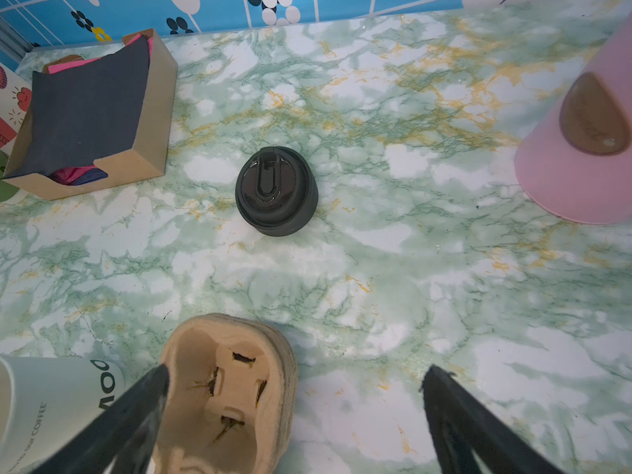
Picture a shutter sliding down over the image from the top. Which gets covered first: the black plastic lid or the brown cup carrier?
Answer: the black plastic lid
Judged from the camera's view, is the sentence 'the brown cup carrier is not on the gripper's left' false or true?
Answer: false
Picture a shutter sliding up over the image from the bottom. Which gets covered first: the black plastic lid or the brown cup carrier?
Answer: the brown cup carrier
